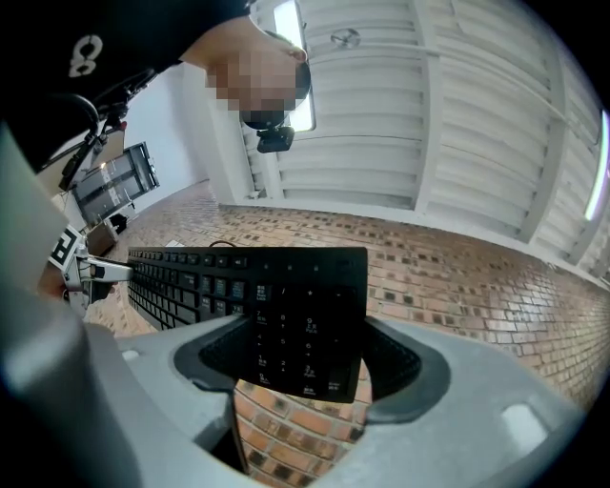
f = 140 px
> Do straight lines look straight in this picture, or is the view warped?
Warped, like a fisheye view
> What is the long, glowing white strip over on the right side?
A ceiling light
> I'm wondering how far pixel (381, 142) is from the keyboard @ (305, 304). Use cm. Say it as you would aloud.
One hundred fifty-two centimetres.
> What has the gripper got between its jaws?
A black keyboard
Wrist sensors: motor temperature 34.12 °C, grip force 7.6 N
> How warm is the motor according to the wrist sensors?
The motor temperature is 34.12 °C.
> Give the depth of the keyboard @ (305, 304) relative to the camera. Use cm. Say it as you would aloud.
Ten centimetres.
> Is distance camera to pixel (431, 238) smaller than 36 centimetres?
No.
